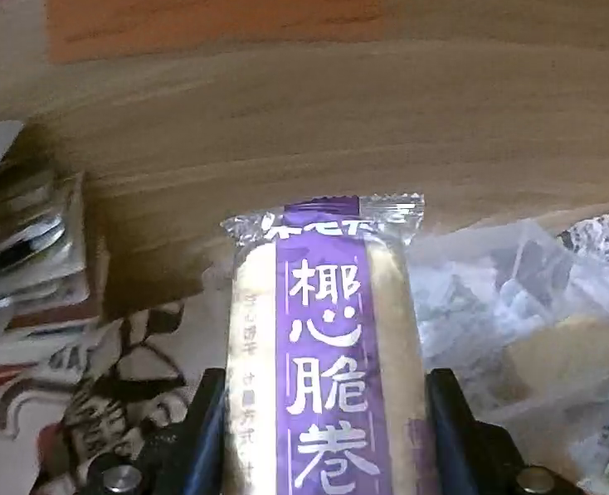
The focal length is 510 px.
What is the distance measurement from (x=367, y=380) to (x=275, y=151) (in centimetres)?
25.5

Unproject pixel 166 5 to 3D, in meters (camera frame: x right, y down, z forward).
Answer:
(-0.081, -0.139, 0.262)

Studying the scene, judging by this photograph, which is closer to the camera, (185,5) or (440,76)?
(185,5)

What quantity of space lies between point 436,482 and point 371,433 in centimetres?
1.7

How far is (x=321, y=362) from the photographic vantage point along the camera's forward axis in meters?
0.101

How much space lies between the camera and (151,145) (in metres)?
0.306

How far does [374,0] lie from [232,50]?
0.096m

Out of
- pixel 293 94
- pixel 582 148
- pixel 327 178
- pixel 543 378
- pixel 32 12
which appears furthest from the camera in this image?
pixel 582 148

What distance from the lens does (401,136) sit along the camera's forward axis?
35.8 centimetres

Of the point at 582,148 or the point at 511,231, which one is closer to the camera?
the point at 511,231

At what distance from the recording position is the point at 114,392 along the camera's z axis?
269 millimetres

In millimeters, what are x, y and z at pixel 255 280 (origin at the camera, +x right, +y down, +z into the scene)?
(-11, 8, 117)

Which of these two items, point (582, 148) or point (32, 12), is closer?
point (32, 12)

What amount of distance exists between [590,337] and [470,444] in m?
0.253

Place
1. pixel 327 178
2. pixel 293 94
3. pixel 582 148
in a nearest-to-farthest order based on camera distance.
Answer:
pixel 293 94 < pixel 327 178 < pixel 582 148

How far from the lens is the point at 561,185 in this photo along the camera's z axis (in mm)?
435

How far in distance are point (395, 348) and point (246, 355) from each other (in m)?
0.032

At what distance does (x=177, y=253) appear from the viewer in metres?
0.353

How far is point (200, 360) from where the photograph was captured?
33.3 cm

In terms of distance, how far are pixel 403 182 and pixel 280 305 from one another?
288 mm

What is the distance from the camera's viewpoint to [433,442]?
0.094 meters

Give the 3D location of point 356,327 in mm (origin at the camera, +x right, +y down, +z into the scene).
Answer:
(11, 17, 107)

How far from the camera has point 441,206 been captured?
1.328 ft
